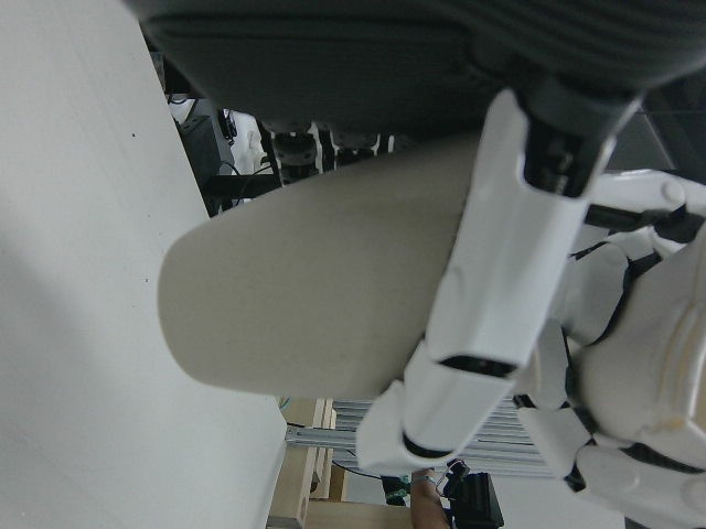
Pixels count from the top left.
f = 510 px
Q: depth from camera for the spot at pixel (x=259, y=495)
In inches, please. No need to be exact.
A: 43 in or so.
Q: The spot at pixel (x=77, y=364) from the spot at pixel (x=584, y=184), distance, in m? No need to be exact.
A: 0.52 m
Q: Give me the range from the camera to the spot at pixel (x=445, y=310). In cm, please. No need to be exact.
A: Depth: 9 cm.
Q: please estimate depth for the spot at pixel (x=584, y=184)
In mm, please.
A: About 73 mm.
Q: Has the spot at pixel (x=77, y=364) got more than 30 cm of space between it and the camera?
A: Yes
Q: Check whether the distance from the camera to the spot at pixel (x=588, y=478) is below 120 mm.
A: No
